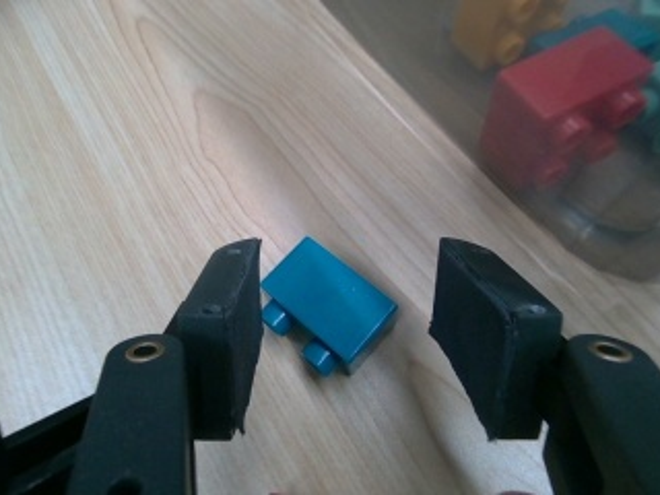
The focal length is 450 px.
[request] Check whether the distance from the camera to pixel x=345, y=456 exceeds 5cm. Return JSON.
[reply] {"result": true}
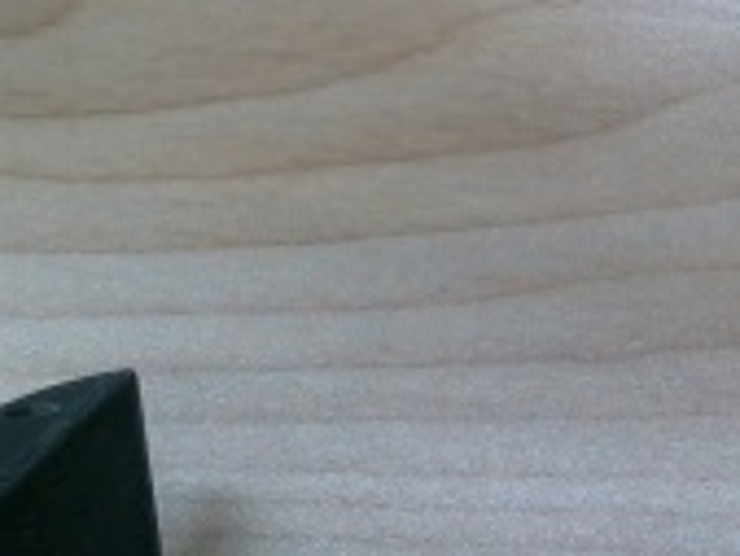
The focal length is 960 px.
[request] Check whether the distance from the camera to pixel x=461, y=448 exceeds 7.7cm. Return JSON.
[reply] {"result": true}
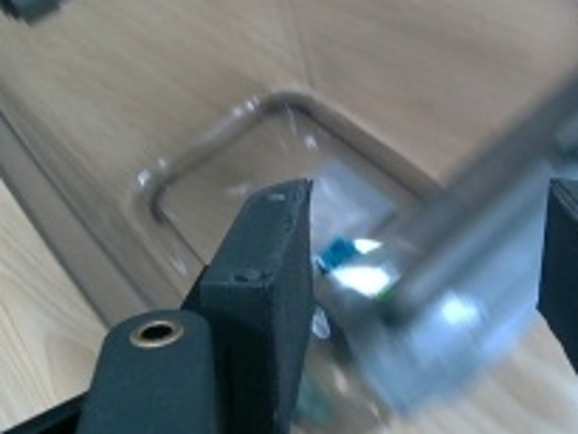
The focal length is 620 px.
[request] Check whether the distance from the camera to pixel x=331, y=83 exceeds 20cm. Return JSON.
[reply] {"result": true}
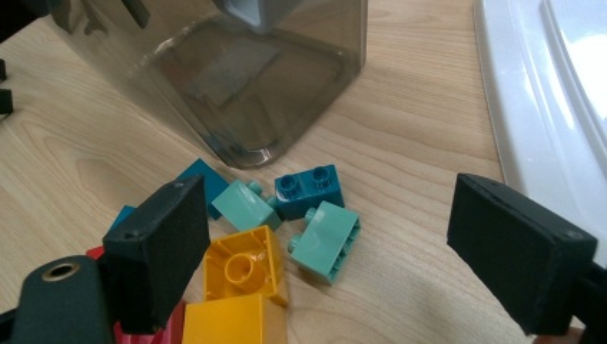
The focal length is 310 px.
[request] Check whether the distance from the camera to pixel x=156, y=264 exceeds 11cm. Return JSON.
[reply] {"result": false}
